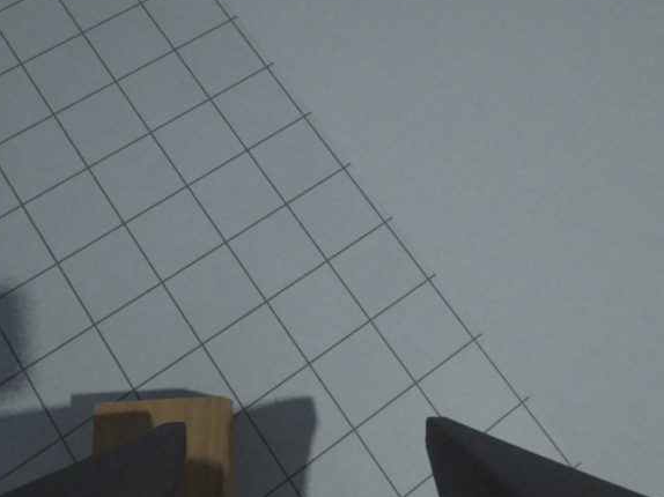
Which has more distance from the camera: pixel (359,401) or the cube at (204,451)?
Pixel (359,401)

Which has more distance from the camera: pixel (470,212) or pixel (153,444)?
Pixel (470,212)

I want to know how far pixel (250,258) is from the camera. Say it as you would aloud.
Twenty-two centimetres

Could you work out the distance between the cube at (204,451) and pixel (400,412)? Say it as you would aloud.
Seven centimetres

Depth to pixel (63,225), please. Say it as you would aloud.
Twenty-one centimetres

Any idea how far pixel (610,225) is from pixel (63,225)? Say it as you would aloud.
Twenty-one centimetres

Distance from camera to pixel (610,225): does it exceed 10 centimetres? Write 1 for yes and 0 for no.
1

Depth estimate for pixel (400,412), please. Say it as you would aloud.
Twenty-one centimetres

